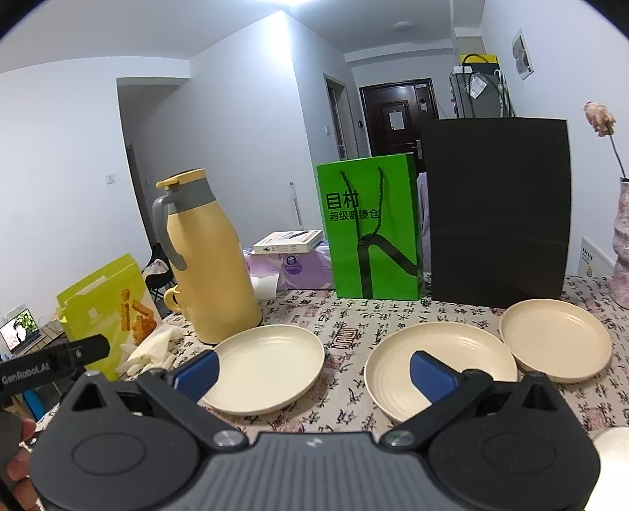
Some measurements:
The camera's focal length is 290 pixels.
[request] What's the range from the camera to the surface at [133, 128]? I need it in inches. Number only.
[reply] 132
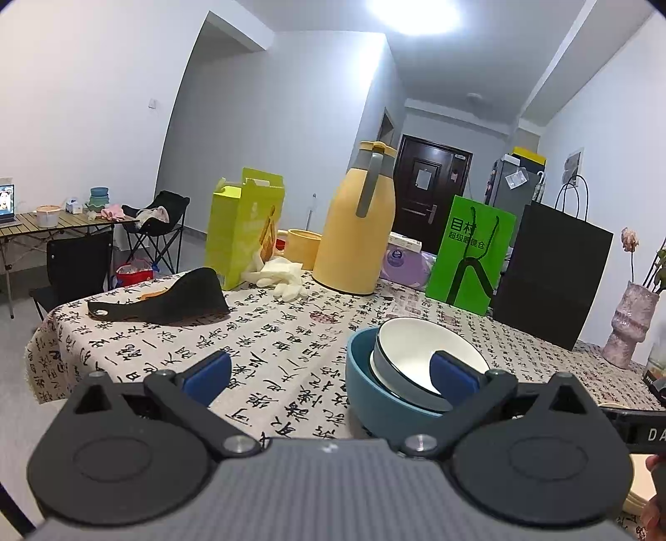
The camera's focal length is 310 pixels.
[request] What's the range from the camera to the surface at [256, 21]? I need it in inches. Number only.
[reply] 102
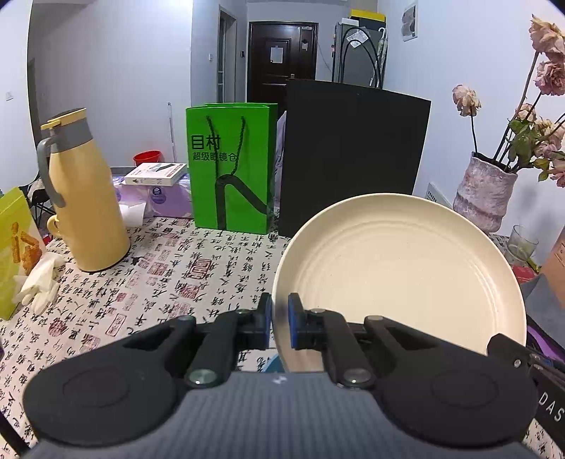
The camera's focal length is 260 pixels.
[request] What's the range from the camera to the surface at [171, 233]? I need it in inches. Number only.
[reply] 23
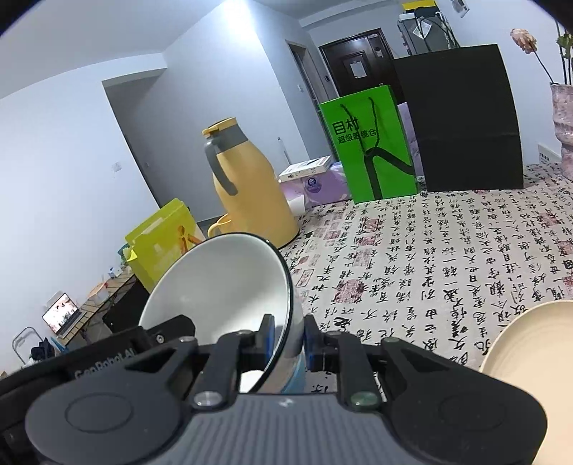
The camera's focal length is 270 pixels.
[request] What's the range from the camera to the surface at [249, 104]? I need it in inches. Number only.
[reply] 106
